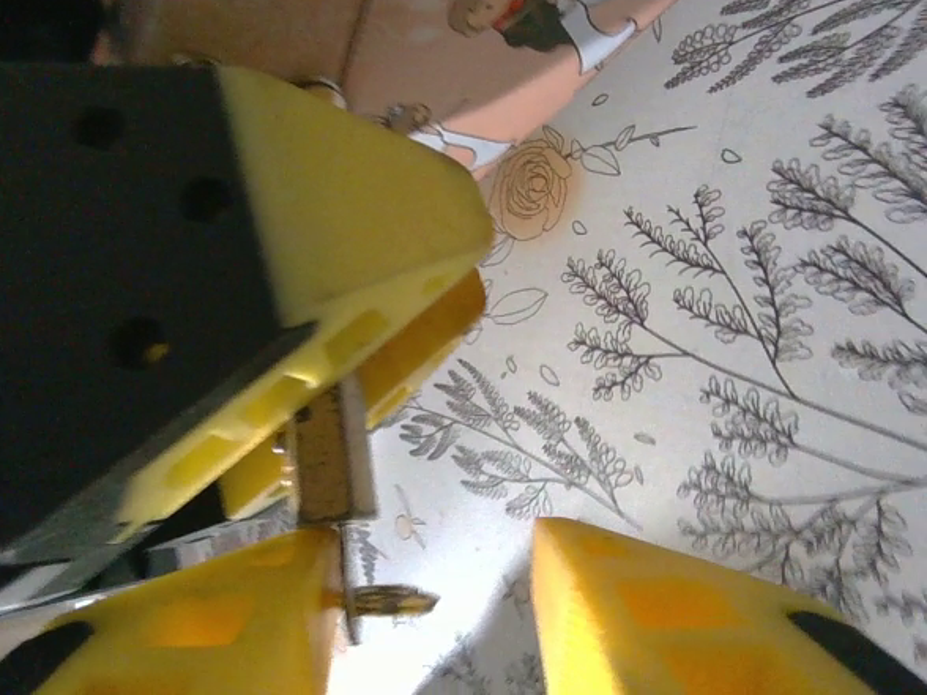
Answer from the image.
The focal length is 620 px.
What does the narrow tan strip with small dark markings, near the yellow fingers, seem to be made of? Wood
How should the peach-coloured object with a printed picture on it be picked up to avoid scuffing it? Grip it gently by its sides
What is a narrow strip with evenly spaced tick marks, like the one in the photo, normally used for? Measuring lengths
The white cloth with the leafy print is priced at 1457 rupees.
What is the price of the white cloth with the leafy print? 1457 rupees
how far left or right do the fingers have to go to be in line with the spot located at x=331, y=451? 14 mm left
